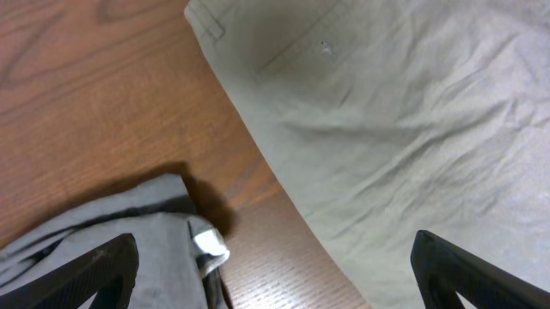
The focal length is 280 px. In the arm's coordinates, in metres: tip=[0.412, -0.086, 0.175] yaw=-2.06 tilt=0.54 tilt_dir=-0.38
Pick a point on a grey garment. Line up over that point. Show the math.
Grey garment: at (149, 211)
Spot straight below the gripper: (285, 208)
Gap right in the image ≈ -0.135 m
Gap up in the image ≈ -0.005 m
Image right, in the arm's axes = (cos(yaw), sin(yaw)) = (cos(-2.06), sin(-2.06)) = (-0.470, -0.883)
Image up, in the arm's axes = (-sin(yaw), cos(yaw)) = (0.883, -0.470)
Move = gap right * image right + gap up * image up = -0.135 * (-0.470, -0.883) + (-0.005) * (0.883, -0.470) = (0.059, 0.122) m
New position = tip + move = (0.412, -0.086) + (0.059, 0.122) = (0.471, 0.036) m
Distance to move = sqrt(0.059^2 + 0.122^2) = 0.136 m
Lined up before moving (within 0.02 m)? 0.136 >= 0.02, so no
